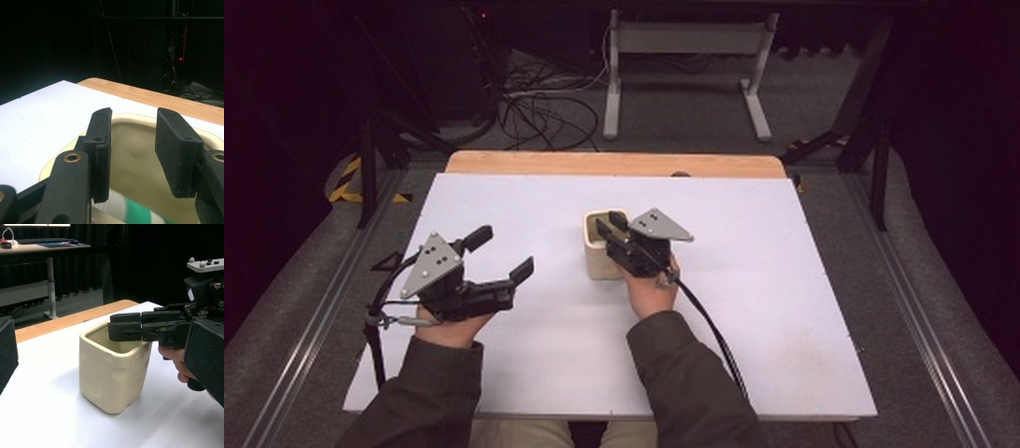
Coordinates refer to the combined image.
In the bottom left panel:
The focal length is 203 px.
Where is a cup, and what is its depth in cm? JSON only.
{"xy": [113, 373], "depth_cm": 25.0}
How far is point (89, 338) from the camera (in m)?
0.29
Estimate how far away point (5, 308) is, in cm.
222.1
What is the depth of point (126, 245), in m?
1.38
